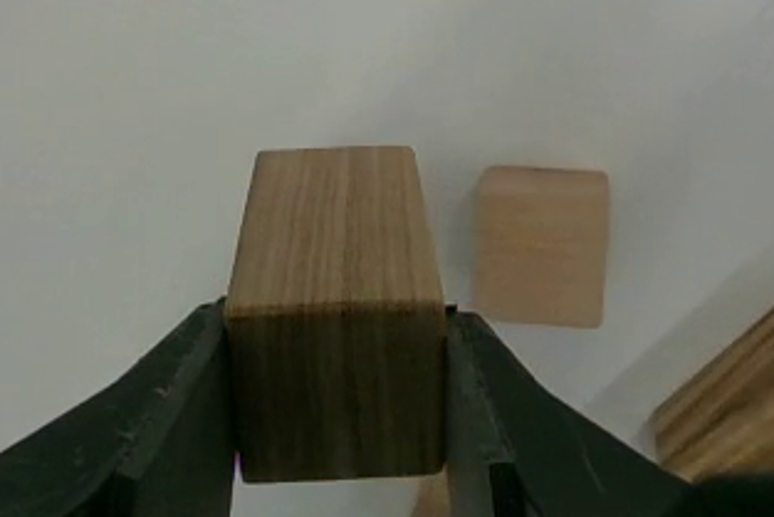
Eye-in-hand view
(1) Would you mind estimating how wide the wood block located at (335,315) is (inches)? Roughly is fine.
Solution: Approximately 1 in.
